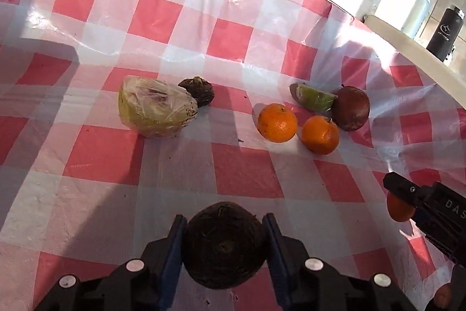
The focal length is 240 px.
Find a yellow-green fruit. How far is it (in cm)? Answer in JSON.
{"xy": [158, 108], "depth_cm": 16.3}
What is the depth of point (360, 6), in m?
0.439
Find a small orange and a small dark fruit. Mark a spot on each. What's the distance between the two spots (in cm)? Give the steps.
Small orange: at (278, 123), depth ≈ 22.3 cm
Small dark fruit: at (223, 249), depth ≈ 10.0 cm
Difference across the image ≈ 9.3 cm
Depth difference = 22.3 - 10.0 = 12.3 cm
Straight-line distance = √(difference across the image² + depth difference²) = √(9.3² + 12.3²) = 15.4 cm
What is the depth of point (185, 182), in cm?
16.7
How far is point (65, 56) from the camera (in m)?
0.219
